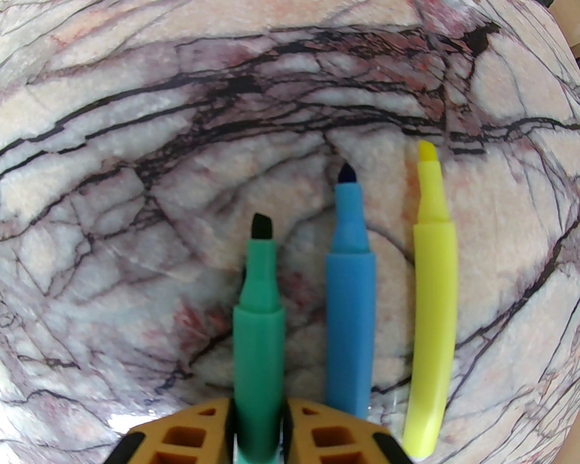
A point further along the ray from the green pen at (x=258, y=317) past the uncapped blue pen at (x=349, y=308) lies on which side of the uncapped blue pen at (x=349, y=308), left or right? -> right
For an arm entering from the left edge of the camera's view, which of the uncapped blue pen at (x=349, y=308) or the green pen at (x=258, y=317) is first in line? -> the green pen
